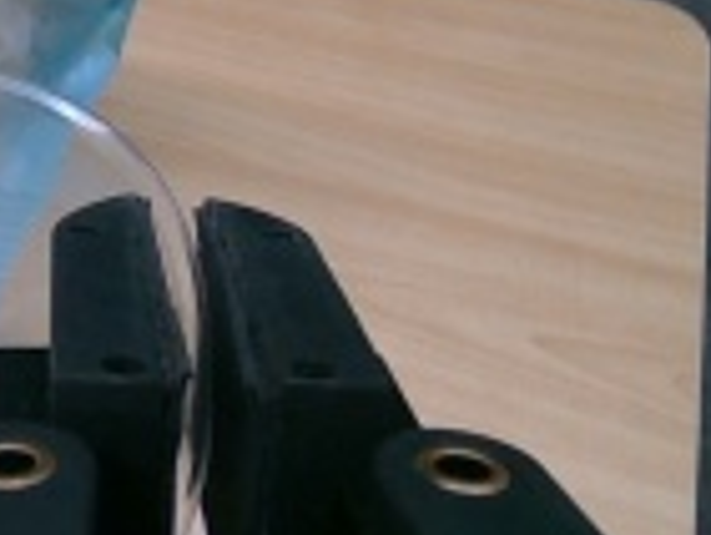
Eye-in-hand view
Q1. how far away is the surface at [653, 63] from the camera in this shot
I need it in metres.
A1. 0.435 metres

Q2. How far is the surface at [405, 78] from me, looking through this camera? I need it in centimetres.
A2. 41.3 centimetres

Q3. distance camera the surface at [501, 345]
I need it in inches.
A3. 13.6 inches

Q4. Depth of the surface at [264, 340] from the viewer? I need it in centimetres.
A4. 8.4 centimetres

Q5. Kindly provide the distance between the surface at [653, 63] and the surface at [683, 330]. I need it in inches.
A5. 4.7 inches

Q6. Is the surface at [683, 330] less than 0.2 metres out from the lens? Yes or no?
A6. No

